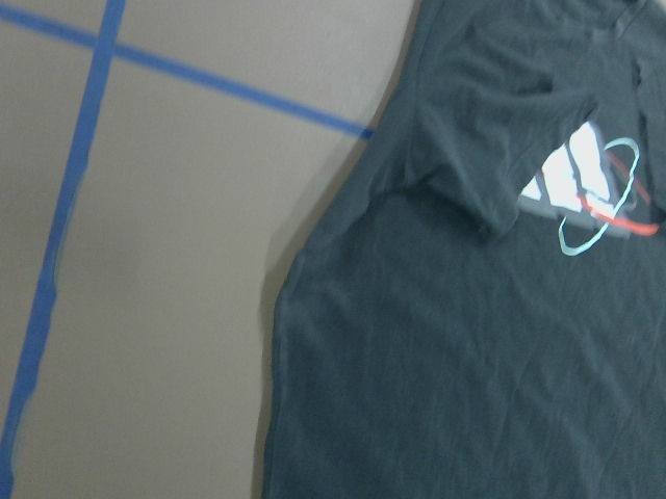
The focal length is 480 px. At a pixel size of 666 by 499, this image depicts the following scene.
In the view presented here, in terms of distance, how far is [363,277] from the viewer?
12.74 inches

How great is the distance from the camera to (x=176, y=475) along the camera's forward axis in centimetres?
26.3

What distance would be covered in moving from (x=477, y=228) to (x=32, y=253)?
29.4 centimetres

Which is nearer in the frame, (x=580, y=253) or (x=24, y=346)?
(x=24, y=346)

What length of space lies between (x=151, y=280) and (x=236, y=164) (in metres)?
0.09

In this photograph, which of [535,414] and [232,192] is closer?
[232,192]

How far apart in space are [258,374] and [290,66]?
0.20 metres

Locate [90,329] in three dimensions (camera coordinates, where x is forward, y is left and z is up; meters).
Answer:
(0.253, 0.127, -0.040)

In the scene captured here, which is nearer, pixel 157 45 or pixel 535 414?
pixel 157 45

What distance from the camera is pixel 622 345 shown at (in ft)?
1.44

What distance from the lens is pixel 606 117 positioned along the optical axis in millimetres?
473

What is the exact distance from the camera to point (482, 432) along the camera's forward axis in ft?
1.15

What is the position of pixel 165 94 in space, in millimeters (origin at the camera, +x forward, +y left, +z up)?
(286, 99, 94)

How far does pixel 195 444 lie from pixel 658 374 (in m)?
0.43

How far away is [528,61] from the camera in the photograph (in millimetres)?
429

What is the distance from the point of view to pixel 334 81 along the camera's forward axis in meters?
0.34

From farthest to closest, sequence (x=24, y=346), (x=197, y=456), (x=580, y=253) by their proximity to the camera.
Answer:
1. (x=580, y=253)
2. (x=197, y=456)
3. (x=24, y=346)

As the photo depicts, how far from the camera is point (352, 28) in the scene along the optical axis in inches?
13.91

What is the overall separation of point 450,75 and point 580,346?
251 mm

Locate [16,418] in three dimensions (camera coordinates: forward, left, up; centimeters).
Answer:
(23.4, 15.4, -8.1)

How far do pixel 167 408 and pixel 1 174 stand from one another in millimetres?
148

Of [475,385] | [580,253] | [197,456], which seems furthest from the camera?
[580,253]

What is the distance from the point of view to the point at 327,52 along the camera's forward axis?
341mm
